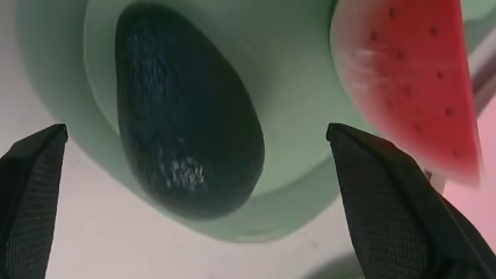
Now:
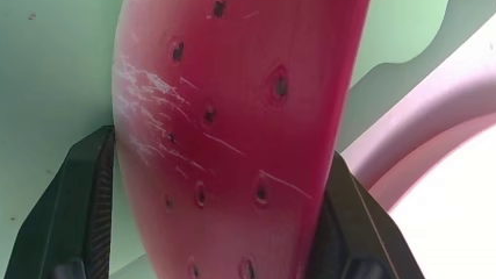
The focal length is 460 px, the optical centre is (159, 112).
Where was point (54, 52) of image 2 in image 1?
[291, 54]
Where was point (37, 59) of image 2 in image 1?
[284, 59]
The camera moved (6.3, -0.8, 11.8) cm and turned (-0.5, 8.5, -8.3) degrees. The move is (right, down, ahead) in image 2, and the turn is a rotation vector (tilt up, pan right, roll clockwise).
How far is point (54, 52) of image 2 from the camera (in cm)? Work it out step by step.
Same point in image 1: (291, 54)
Lens distortion: small
Without the rotation = (291, 54) rotated by (0.5, -8.5, 8.3) degrees = (227, 66)
Parallax in x = 227 - 54 = 173 px
Pixels from centre = 227 - 159 = 68 px
Depth = (focal length * move right - pixels from centre * move ahead) / parallax = (460 * 6.3 - 68 * 11.8) / 173 = (2898 - 802.4) / 173 = 2095.6 / 173 = 12.1 cm
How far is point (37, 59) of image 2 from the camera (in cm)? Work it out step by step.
Same point in image 1: (284, 59)
Lens distortion: small
Without the rotation = (284, 59) rotated by (0.5, -8.5, 8.3) degrees = (220, 70)
Parallax in x = 220 - 37 = 183 px
Pixels from centre = 220 - 159 = 61 px
Depth = (focal length * move right - pixels from centre * move ahead) / parallax = (460 * 6.3 - 61 * 11.8) / 183 = (2898 - 719.8) / 183 = 2178.2 / 183 = 11.9 cm
